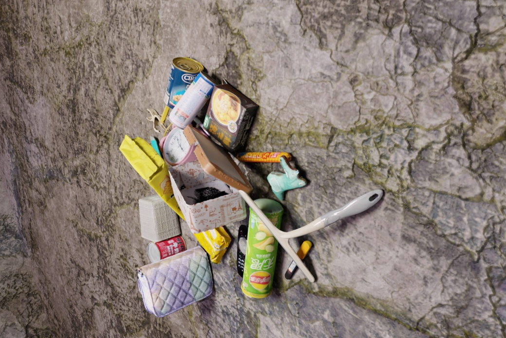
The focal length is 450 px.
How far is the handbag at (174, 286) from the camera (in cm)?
116.8
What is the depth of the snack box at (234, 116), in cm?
99.4
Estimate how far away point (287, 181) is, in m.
0.883
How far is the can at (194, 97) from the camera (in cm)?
103.1
